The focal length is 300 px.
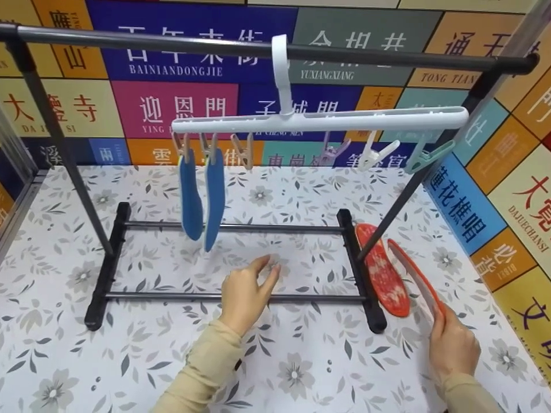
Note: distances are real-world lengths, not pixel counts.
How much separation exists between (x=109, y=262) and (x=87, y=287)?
6.7cm

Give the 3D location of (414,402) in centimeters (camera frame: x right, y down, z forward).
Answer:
(24.8, 35.4, 58.3)

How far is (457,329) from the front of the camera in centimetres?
54.9

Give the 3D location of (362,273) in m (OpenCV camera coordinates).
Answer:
(0.195, 0.153, 0.722)

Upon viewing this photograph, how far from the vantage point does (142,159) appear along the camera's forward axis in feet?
2.85

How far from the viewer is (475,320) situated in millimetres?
721

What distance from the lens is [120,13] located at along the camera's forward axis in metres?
0.58

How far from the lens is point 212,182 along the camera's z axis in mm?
517

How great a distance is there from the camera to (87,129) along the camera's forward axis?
0.77 metres

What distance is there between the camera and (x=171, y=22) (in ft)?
2.02

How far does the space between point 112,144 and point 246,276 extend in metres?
0.62

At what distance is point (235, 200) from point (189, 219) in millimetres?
252

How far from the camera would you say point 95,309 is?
55.3cm

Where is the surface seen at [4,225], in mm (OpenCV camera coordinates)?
(-715, 50, 707)

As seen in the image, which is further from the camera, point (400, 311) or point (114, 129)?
point (114, 129)

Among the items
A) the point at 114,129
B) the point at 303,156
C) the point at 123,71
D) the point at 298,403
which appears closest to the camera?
the point at 298,403

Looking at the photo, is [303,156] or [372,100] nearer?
[372,100]

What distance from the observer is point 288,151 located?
938mm

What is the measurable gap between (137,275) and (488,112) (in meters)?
0.96

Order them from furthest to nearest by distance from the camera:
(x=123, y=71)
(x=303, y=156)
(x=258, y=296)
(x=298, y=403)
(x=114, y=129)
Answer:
(x=303, y=156) → (x=114, y=129) → (x=123, y=71) → (x=298, y=403) → (x=258, y=296)

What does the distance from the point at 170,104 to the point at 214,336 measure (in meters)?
0.59

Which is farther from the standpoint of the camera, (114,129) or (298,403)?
(114,129)

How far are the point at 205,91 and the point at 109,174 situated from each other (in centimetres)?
37.6
